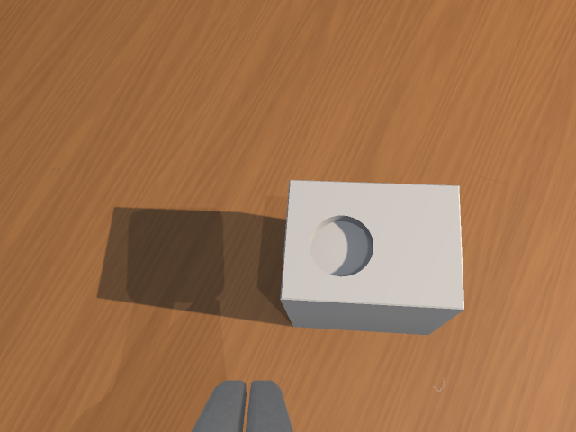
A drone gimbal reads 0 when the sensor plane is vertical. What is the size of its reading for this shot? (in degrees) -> ~70 degrees
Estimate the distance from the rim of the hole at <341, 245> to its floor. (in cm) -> ~0.6 cm
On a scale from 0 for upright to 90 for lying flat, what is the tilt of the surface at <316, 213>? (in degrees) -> ~90 degrees
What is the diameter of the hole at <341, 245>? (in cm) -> ~2.3 cm
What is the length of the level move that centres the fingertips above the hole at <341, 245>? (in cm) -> ~5.4 cm
